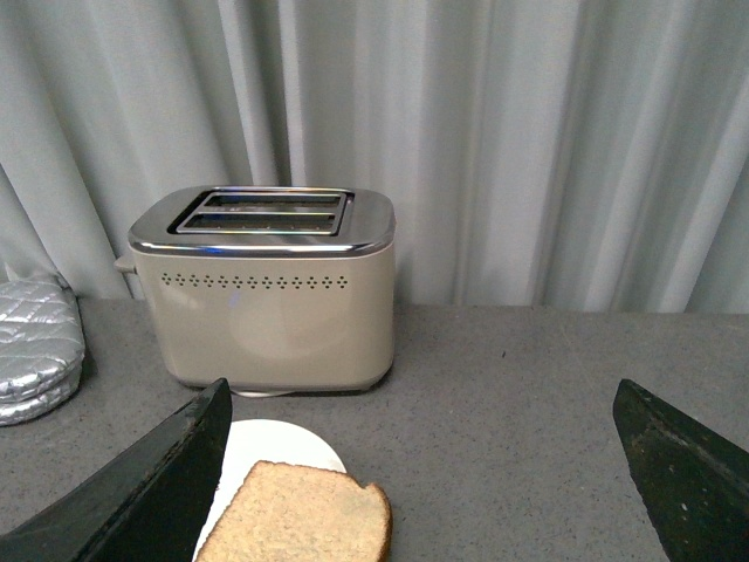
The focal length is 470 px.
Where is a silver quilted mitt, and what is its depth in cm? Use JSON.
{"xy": [42, 345], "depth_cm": 51.0}
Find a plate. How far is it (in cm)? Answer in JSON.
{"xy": [255, 439], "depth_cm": 43.8}
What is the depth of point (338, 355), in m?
0.461
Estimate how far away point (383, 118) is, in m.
0.571
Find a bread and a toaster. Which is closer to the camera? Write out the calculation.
Bread: at (300, 514), depth: about 35.8 cm
Toaster: at (269, 281), depth: about 42.0 cm
Depths: 35.8 < 42.0
Answer: bread
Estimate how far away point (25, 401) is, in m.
0.464
